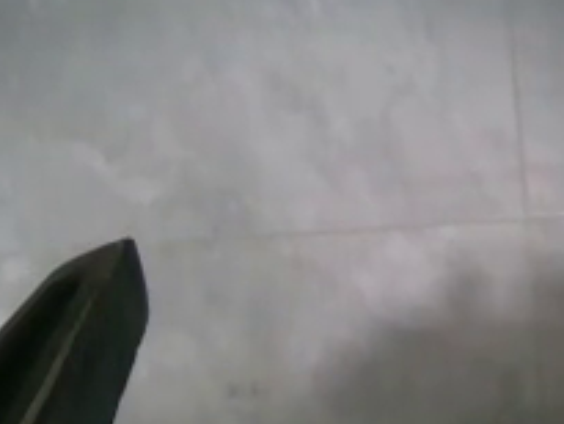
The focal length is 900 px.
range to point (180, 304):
77.7 centimeters
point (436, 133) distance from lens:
78.1 centimeters
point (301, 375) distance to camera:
75.7 centimeters
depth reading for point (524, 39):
78.5 centimeters
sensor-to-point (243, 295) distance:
77.3 centimeters
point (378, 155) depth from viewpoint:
78.3 centimeters
